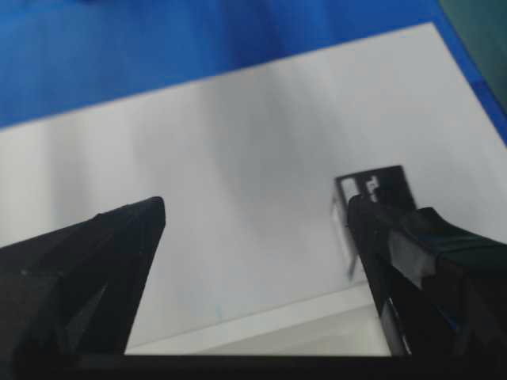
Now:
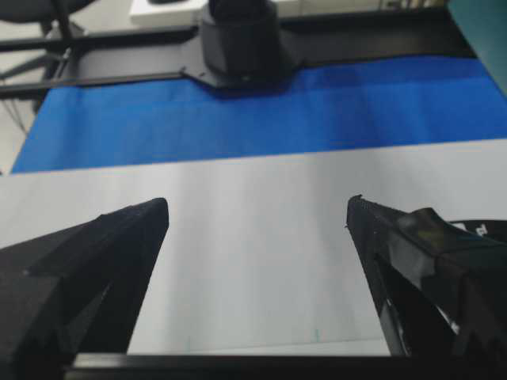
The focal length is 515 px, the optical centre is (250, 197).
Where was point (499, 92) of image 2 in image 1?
out of view
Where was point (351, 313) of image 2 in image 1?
[254, 281]
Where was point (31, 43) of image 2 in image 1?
out of view
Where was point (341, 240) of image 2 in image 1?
[237, 192]
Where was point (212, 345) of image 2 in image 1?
hidden
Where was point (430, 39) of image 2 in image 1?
out of view
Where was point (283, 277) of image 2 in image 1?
[180, 249]
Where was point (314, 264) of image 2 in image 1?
[212, 228]
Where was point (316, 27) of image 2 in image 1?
out of view
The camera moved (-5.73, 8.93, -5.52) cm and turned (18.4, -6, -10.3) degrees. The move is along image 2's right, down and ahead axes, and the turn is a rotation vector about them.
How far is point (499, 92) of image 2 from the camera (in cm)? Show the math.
Match in image 1: out of view, so can't triangulate
Estimated depth ~ 69.9 cm
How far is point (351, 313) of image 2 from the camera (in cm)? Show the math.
Match in image 1: (254, 281)
Lens distortion: small
Without the rotation = (254, 281) rotated by (-18.4, 6, 10.3) degrees = (279, 472)
Shift in y = 472 - 313 = 159 px
Pixels from centre = 472 - 197 = 275 px
Depth = (focal length * move down - pixels from centre * move ahead) / shift = (515 * 8.93 - 275 * (-5.52)) / 159 = (4598.95 - (-1518)) / 159 = 6116.95 / 159 = 38.5 cm
